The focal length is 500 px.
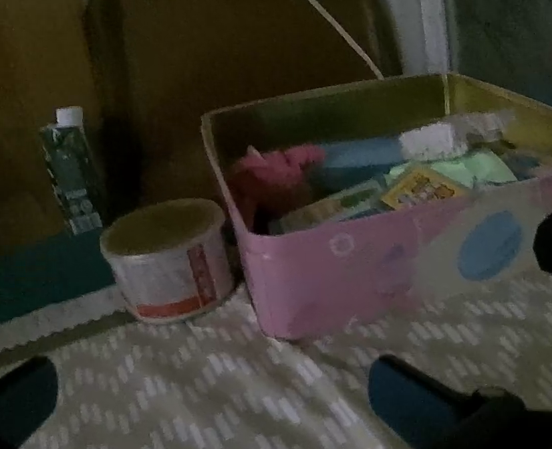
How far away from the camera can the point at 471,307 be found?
0.283 m

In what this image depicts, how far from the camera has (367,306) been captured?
11.07 inches

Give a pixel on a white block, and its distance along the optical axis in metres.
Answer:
[428, 140], 0.363 metres

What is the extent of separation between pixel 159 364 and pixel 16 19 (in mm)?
398

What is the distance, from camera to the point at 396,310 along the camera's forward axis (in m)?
0.288

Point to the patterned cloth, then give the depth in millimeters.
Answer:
(208, 426), 230 millimeters

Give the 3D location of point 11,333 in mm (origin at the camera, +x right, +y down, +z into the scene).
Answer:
(-190, 79, 317)

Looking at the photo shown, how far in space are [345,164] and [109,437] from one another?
0.987 feet

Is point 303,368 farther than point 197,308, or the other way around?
point 197,308

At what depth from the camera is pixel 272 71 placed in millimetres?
566

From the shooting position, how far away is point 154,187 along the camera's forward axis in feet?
1.810

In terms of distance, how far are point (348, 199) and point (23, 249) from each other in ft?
1.097

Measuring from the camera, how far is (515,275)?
30.0 cm

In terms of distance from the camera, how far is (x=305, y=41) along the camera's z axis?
0.571m

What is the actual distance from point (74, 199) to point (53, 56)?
15.9 cm

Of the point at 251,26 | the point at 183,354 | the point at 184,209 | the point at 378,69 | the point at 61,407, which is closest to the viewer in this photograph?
the point at 61,407

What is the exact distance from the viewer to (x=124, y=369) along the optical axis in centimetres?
27.4

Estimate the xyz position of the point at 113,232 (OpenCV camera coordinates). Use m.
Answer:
(-0.111, 0.005, 0.326)

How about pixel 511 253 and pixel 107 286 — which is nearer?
pixel 511 253
